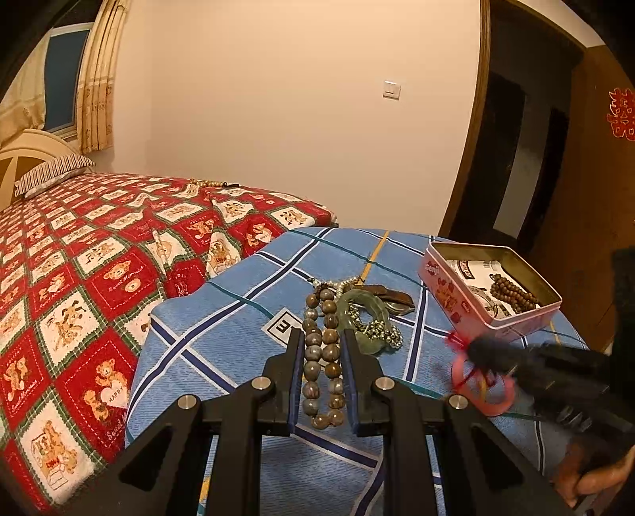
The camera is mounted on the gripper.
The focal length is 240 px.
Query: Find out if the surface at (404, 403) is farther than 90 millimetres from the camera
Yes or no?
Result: no
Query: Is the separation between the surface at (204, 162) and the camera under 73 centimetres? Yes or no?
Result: no
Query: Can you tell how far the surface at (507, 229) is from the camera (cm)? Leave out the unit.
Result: 245.1
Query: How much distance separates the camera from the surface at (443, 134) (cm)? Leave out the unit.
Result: 101.3
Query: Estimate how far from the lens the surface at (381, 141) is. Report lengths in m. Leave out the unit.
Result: 1.142
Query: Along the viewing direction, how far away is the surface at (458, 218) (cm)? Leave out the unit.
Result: 259.6
